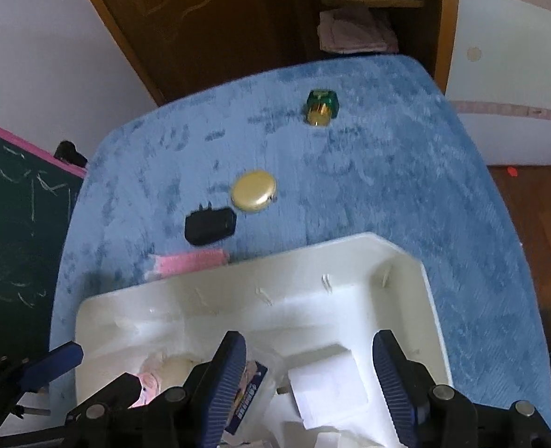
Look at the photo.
How far apart, point to point, are point (426, 223) and point (304, 319), in inches?
Answer:
6.1 inches.
Of the two, point (203, 126) and point (294, 15), which is closest to the camera?
Answer:
Point (203, 126).
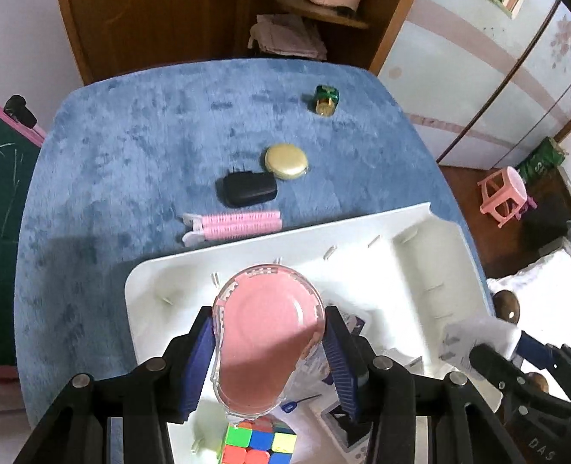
How far apart, point to point, are point (81, 98) and point (61, 244), in inches?
Answer:
11.8 inches.
Of the two, point (201, 405) and point (61, 244), which is closest to the camera?
Answer:
Point (201, 405).
